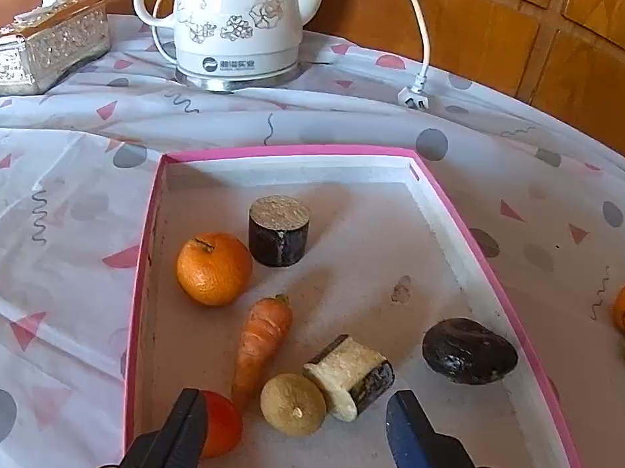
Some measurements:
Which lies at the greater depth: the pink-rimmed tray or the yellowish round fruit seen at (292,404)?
The pink-rimmed tray lies farther out.

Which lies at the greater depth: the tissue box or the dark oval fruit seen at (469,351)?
The tissue box lies farther out.

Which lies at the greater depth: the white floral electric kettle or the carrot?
The white floral electric kettle lies farther out.

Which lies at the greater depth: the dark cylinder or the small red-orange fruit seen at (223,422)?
The dark cylinder lies farther out.

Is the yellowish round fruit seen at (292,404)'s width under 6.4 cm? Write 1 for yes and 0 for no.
1

